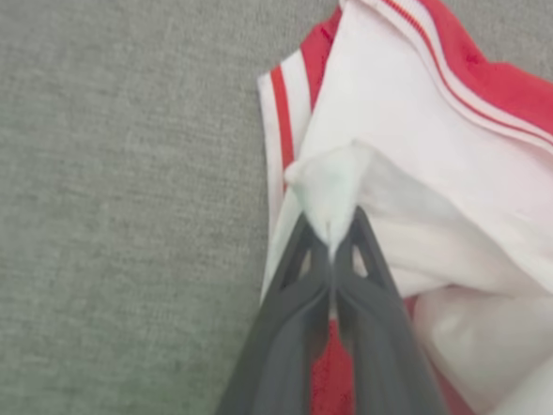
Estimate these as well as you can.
- point (25,346) distance to camera (millimeters): 122
- depth at the white sleeve at (415,104) (millimeters): 152
- greater camera distance (point (47,399), point (503,118)): point (503,118)
- point (329,58) observed depth (millimeters): 149
- spatial distance point (2,116) to the white sleeve at (415,104) (millimeters): 122
